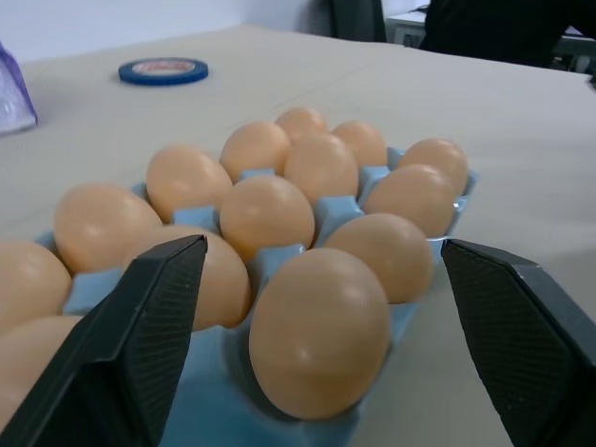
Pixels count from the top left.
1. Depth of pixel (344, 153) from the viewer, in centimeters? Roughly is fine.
20 cm
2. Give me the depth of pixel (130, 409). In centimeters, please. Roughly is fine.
6 cm
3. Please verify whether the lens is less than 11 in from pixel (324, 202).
yes
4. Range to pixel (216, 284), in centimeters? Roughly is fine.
13 cm
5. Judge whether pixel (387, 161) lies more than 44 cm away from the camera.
no
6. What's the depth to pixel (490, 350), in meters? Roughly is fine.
0.08 m
